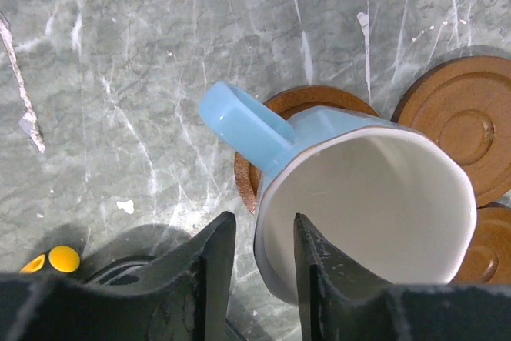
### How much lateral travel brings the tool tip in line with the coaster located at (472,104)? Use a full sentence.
To be in line with the coaster located at (472,104), the fingertips should slide 13.7cm to the right.

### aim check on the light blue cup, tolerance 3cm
no

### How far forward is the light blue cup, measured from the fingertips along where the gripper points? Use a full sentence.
Measured along the approach axis, the fingertips are short of the light blue cup by 4.8cm.

